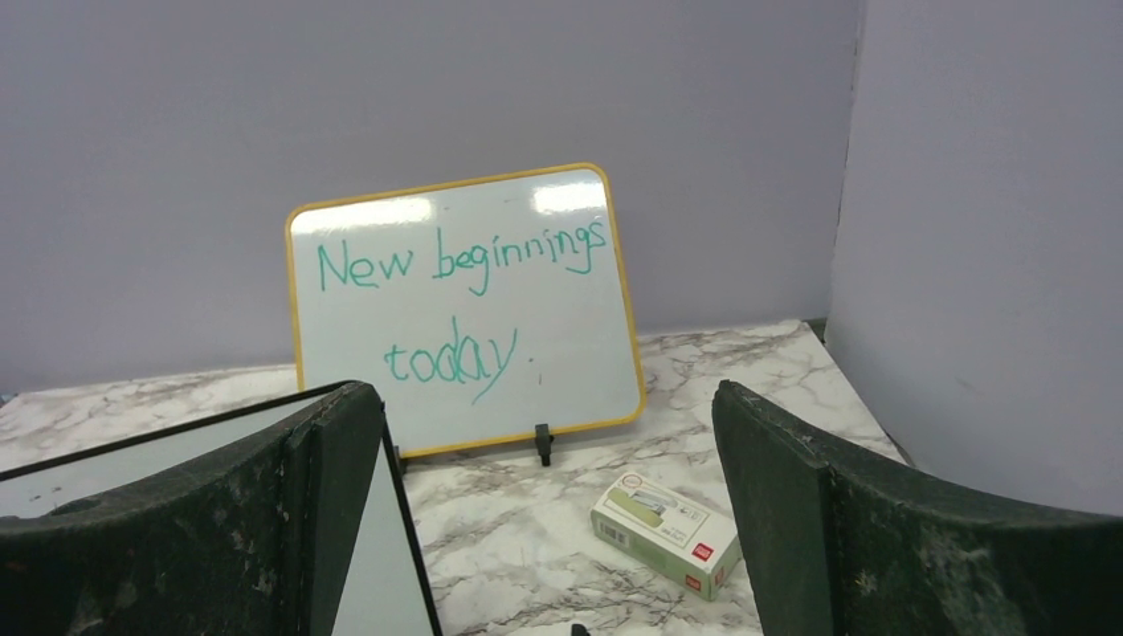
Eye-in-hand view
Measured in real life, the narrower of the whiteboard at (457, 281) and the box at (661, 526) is the box.
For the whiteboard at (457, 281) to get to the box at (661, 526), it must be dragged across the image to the right.
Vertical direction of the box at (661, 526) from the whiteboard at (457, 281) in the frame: down
